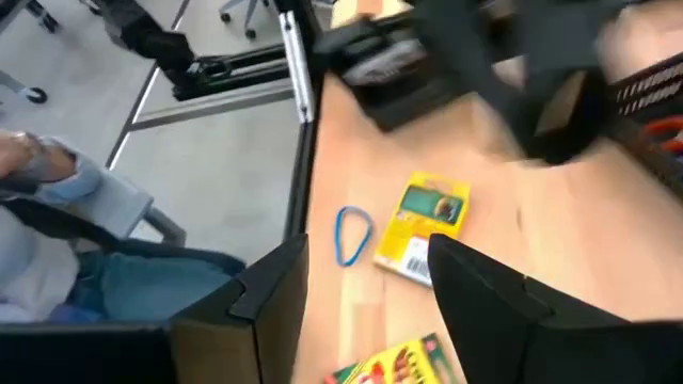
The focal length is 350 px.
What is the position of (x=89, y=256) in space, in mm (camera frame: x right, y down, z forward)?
(-542, 145, 745)

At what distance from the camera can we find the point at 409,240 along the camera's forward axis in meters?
0.360

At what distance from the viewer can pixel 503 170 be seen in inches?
14.95

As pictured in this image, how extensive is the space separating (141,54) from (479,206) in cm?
53.5

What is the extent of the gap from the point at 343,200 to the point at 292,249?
33.2 cm

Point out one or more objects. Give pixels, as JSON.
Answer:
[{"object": "blue rubber band", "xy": [352, 234]}, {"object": "yellow-green crayon box", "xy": [427, 228]}]

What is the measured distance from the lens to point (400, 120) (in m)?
0.439

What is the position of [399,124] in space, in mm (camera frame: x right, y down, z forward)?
(78, -84, 445)

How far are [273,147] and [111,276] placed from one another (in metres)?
1.020

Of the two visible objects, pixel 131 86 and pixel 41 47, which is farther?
pixel 41 47

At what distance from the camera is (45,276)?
2.004 feet

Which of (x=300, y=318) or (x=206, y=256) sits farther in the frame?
(x=206, y=256)

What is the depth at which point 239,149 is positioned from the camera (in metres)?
1.722

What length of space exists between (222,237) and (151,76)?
1595 mm

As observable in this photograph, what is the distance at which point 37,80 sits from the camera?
2.957m

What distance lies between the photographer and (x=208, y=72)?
0.620 metres

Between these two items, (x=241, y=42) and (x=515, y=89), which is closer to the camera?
(x=515, y=89)

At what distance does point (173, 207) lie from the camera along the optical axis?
1660 millimetres
